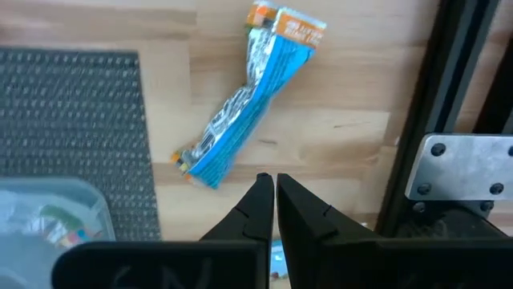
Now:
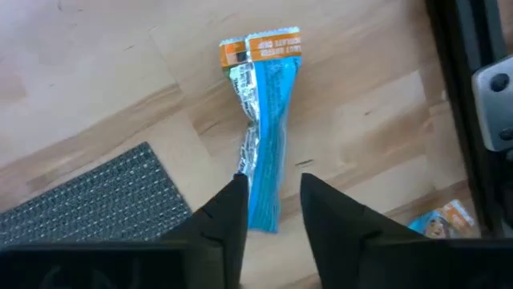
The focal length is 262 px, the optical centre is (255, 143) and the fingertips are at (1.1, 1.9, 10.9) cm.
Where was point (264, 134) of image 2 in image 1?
[255, 98]
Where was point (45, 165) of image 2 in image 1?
[11, 18]
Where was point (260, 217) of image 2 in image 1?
[211, 170]
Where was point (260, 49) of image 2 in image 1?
[286, 26]
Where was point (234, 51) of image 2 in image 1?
[264, 15]
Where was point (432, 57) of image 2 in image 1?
[404, 108]
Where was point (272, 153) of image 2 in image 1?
[251, 119]
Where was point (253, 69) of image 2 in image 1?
[273, 39]
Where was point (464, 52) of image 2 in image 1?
[427, 116]
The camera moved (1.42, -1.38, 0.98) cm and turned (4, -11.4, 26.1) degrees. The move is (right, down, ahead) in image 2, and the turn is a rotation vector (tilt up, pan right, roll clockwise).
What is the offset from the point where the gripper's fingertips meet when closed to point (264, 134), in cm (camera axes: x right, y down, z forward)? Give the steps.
Same point in image 1: (255, 98)
Lens distortion: small
With the camera's turn undone = (255, 98) rotated by (-4, 11.4, -26.1) degrees = (290, 108)
Disparity in x = 290 - 264 = 26 px
Pixels from centre = 290 - 255 = 35 px
Depth = (focal length * move right - pixels from centre * move ahead) / disparity = (262 * 1.42 - 35 * 0.98) / 26 = (372.04 - 34.3) / 26 = 337.74 / 26 = 13.0 cm
Right of the camera = (x - centre x) * depth / focal length = (264 - 255) * 13.0 / 262 = 0.4 cm
Down from the camera = (y - centre y) * depth / focal length = (134 - 143) * 13.0 / 262 = -0.4 cm
Offset = (right, down, depth) - fingertips = (0.4, -0.4, 13.0) - (1.1, 1.9, 10.9) = (-0.7, -2.3, 2.1) cm
Would the fingertips close on that exact spot? no
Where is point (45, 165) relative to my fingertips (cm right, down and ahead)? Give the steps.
Same point in image 1: (11, 18)
Lens distortion: small
With the camera's turn undone = (11, 18) rotated by (-4, 11.4, -26.1) degrees = (76, 145)
Disparity in x = 76 - 45 = 31 px
Pixels from centre = 76 - 255 = -179 px
Depth = (focal length * move right - pixels from centre * move ahead) / disparity = (262 * 1.42 - (-179) * 0.98) / 31 = (372.04 - (-175.42)) / 31 = 547.46 / 31 = 17.7 cm
Right of the camera ≈ -14.4 cm
Down from the camera ≈ 1.5 cm
Offset = (right, down, depth) - fingertips = (-14.4, 1.5, 17.7) - (1.1, 1.9, 10.9) = (-15.5, -0.4, 6.8) cm
Would the fingertips close on that exact spot? no
